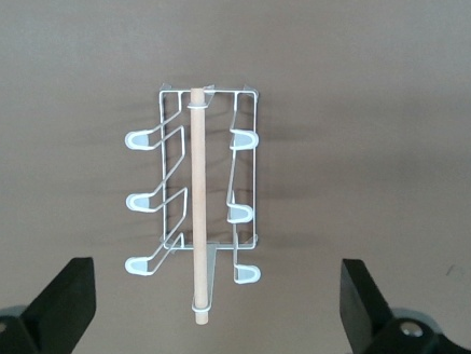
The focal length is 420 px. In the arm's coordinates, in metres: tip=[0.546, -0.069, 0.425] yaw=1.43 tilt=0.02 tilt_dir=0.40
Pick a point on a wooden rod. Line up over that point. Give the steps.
Wooden rod: pixel (198, 145)
Going straight down, the gripper lands at: (233, 136)
Error right in the image ≈ -0.032 m
Error up in the image ≈ 0.017 m, ignoring height (the point only appears below the landing spot because of the viewpoint)
Image right, in the arm's axes = (cos(yaw), sin(yaw)) = (cos(1.43), sin(1.43)) = (0.140, 0.990)
Image up, in the arm's axes = (-sin(yaw), cos(yaw)) = (-0.990, 0.140)
Move = error right × image right + error up × image up = -0.032 × (0.140, 0.990) + 0.017 × (-0.990, 0.140) = (-0.021, -0.029) m
Target = tip + move = (0.546, -0.069) + (-0.021, -0.029) = (0.525, -0.098) m
Distance to move = √((-0.021)² + (-0.029)²) = 0.036 m
Lined up already (within 0.02 m)? 0.036 ≥ 0.02, so no
